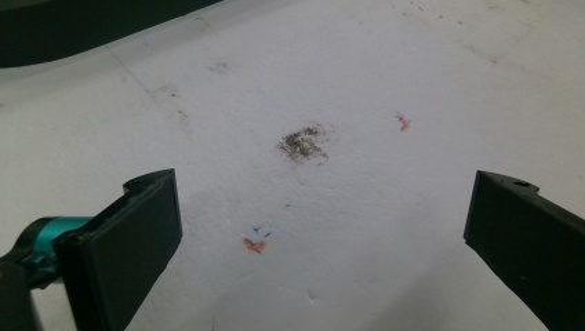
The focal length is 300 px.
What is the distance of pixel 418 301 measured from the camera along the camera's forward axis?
0.368ft

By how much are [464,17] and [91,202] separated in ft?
0.896

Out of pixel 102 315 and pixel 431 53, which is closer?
pixel 102 315

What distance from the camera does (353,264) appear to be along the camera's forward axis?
0.390 feet

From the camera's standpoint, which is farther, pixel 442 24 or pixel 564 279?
pixel 442 24

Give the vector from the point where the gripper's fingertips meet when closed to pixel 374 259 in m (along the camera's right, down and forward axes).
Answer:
(0.023, 0.031, 0.007)

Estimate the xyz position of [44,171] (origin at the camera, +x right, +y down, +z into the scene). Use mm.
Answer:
(-113, 3, 135)

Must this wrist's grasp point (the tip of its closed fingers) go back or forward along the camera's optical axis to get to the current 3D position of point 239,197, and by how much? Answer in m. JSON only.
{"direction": "forward", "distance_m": 0.019}

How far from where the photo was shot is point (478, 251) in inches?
3.51

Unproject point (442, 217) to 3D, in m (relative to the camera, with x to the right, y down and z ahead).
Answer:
(0.066, 0.023, 0.132)

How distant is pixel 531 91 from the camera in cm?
18.3

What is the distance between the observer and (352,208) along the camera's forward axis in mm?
132

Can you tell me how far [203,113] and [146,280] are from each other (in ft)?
0.338

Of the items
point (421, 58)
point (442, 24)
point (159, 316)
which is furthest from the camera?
point (442, 24)

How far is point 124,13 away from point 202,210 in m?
0.139

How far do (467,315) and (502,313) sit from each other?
0.046 feet

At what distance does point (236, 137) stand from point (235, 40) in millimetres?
82

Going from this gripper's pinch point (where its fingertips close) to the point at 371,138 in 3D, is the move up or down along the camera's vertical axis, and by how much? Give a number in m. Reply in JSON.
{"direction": "up", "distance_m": 0.021}

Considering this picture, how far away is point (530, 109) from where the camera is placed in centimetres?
17.4

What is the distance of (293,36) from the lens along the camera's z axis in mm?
202

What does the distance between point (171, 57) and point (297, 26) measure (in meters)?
0.087

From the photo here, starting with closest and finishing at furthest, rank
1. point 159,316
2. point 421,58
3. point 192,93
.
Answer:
point 159,316
point 192,93
point 421,58

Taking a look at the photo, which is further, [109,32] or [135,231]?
[109,32]

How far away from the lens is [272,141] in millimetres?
151

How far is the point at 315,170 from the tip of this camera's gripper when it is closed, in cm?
3.0

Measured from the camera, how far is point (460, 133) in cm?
16.1

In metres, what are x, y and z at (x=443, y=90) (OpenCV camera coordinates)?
(0.091, -0.045, 0.180)
